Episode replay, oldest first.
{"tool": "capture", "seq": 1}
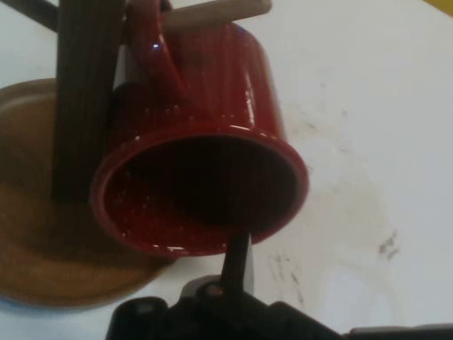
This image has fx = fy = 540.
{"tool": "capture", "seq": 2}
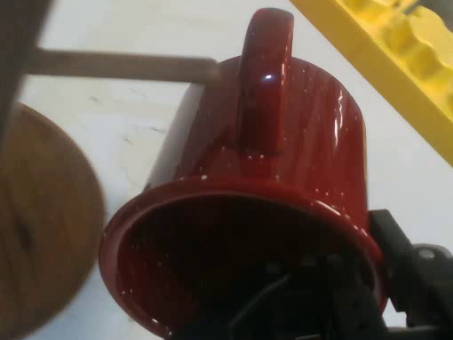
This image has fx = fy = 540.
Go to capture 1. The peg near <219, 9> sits 22 centimetres from the camera.
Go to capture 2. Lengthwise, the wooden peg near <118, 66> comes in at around 6 centimetres.
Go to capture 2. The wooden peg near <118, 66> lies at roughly 19 centimetres from the camera.
